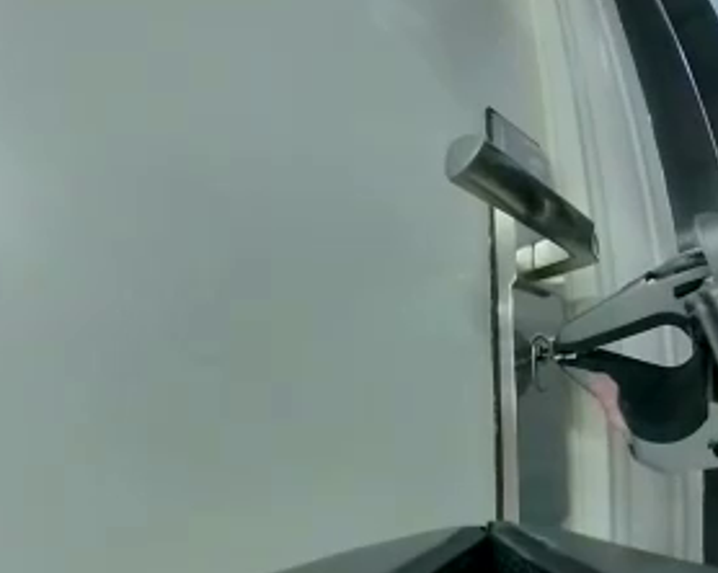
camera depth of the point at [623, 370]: 17 cm
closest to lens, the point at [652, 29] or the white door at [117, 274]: The white door at [117, 274]
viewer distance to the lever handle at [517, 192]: 17 cm
